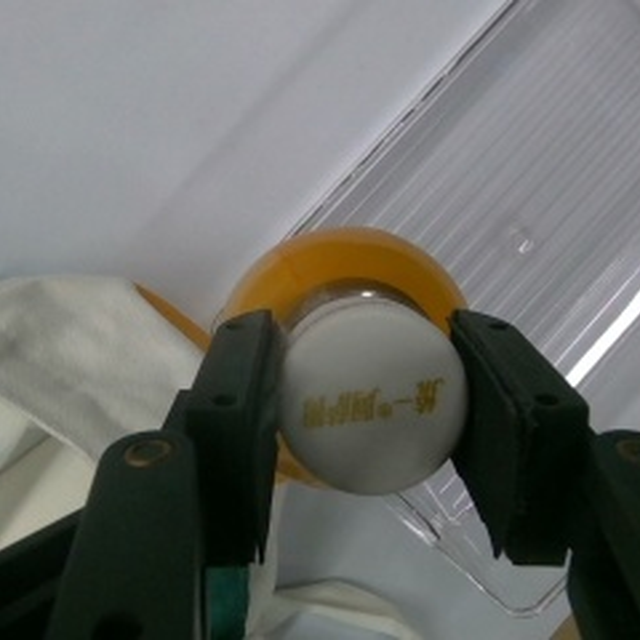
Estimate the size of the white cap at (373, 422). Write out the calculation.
True span ≈ 3.0 cm
Edge pixels: (373, 300), (373, 492)
Span in the image = 492 − 300 = 192 px
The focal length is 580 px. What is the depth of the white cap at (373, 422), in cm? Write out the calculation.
Depth = focal length × true span / span in the image = 580 × 3.0 / 192 = 9.1 cm
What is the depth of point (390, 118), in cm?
26.7
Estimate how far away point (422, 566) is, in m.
0.279
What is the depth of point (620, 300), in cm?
28.3
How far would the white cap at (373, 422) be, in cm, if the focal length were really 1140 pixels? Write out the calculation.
Depth = focal length × true span / span in the image = 1140 × 3.0 / 192 = 17.8 cm
